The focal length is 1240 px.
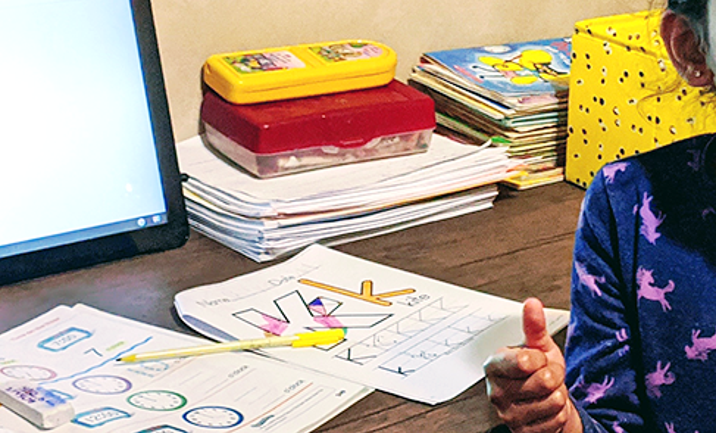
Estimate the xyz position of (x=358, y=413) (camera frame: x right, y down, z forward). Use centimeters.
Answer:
(0, 18, 111)

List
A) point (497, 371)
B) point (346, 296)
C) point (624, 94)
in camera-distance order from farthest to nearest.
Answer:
point (624, 94)
point (346, 296)
point (497, 371)

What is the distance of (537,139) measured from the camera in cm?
170

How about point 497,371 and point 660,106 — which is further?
point 660,106

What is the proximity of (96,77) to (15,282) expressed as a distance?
0.25m

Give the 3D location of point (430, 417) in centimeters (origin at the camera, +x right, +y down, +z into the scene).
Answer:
(6, 18, 110)

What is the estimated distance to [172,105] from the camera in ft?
5.41

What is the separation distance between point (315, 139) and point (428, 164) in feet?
0.49

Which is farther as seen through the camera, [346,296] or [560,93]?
[560,93]

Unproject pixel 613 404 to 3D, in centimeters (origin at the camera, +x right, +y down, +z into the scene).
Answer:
(23, 17, 110)

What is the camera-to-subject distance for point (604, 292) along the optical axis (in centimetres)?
112

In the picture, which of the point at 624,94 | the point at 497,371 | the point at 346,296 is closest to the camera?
the point at 497,371

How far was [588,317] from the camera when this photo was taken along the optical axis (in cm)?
112

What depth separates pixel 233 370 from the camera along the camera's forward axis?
1.17 m

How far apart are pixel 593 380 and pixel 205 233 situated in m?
0.61

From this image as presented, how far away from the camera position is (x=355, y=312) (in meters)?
1.30

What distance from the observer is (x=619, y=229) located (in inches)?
44.2

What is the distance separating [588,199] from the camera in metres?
1.15

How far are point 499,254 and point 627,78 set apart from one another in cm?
31

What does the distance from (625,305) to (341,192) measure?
468mm

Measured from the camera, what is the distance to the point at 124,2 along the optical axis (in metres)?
1.46

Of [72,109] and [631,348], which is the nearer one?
[631,348]

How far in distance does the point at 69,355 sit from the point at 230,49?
599 millimetres
